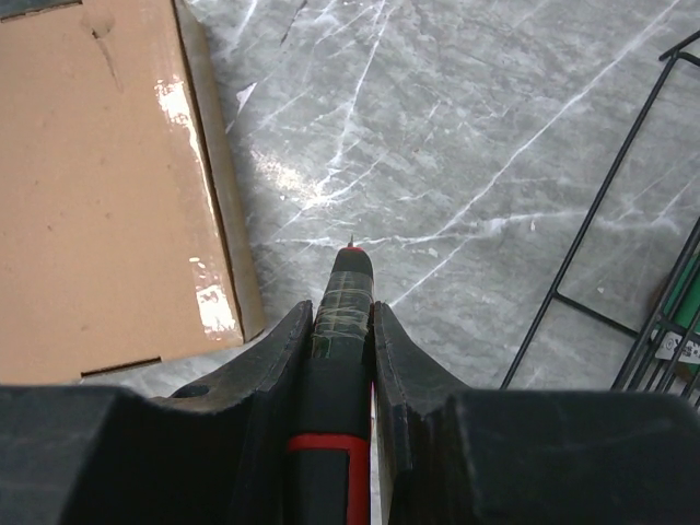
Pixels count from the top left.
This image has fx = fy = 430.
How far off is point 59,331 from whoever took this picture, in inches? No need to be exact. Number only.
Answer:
12
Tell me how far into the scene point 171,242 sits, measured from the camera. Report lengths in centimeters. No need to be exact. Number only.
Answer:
30
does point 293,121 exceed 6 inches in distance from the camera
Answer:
yes
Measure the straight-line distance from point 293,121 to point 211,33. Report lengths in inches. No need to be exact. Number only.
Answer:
4
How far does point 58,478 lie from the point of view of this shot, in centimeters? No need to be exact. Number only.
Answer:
3
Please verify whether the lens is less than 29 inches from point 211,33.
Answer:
yes
